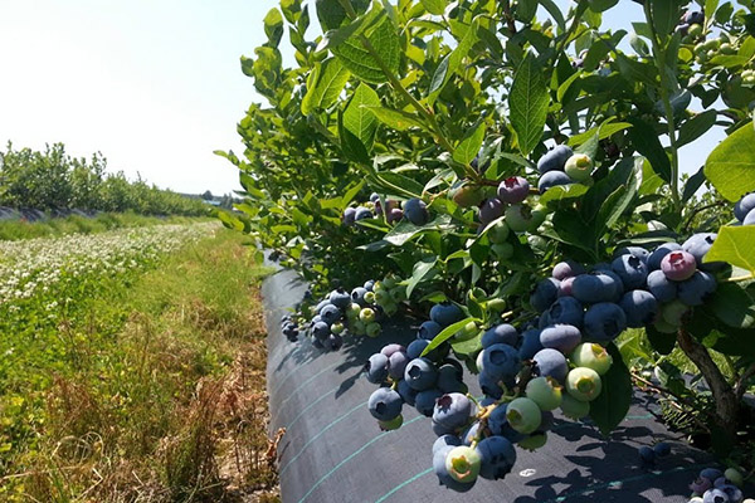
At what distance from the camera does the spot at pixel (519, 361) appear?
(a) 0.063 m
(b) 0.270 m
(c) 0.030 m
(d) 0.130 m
(b)
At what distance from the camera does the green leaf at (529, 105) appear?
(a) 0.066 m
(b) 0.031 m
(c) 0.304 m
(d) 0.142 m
(c)
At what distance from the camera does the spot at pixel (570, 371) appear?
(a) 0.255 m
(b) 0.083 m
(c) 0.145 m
(a)
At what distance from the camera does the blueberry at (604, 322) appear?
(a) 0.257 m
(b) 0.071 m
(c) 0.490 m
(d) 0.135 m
(a)
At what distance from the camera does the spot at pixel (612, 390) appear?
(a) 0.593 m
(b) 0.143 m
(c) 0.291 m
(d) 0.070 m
(c)
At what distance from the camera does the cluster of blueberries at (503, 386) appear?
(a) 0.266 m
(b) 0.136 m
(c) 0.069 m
(a)
